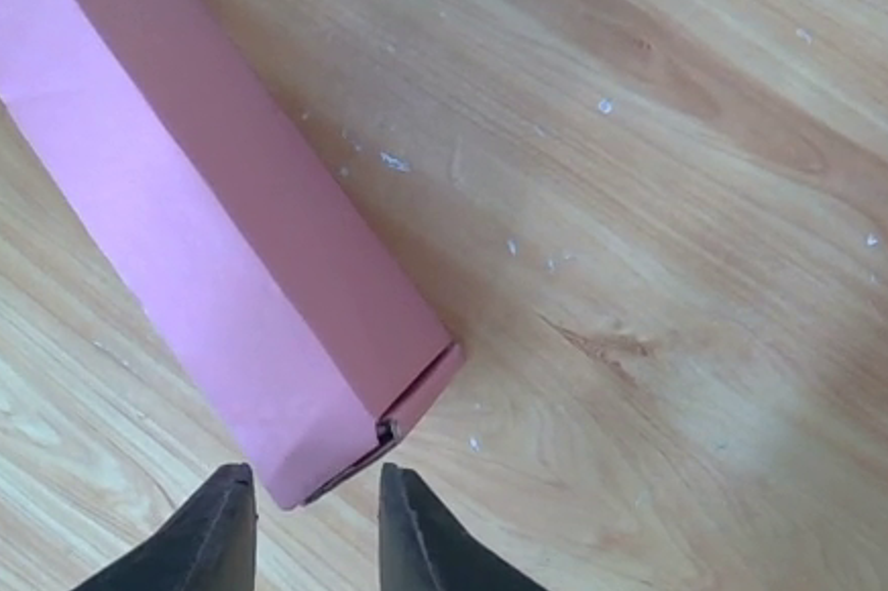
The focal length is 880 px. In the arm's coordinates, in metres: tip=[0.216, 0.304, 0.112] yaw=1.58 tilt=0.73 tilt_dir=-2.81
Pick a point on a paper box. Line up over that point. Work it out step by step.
Paper box: at (302, 331)
Going straight down, the gripper lands at: (311, 459)
Offset right in the picture ~ -0.001 m
Offset up in the picture ~ 0.025 m
Picture right, in the arm's axes = (cos(yaw), sin(yaw)) = (cos(1.58), sin(1.58)) = (-0.009, 1.000)
Picture up, in the arm's axes = (-sin(yaw), cos(yaw)) = (-1.000, -0.009)
Move = offset right * picture right + offset up * picture up = -0.001 * (-0.009, 1.000) + 0.025 * (-1.000, -0.009) = (-0.025, -0.001) m
Goal = tip + move = (0.216, 0.304) + (-0.025, -0.001) = (0.191, 0.303) m
Length of the move = sqrt((-0.025)**2 + (-0.001)**2) = 0.025 m
Lined up before moving (within 0.02 m)? 0.025 >= 0.02, so no
